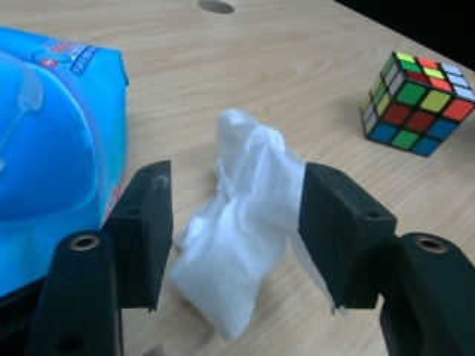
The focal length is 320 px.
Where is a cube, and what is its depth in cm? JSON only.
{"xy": [419, 104], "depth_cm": 24.1}
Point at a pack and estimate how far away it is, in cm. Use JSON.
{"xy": [5, 149], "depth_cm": 10.7}
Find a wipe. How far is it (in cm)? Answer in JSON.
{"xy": [250, 178], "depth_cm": 16.6}
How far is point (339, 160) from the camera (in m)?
0.245
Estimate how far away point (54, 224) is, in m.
0.113
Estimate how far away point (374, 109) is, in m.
0.269
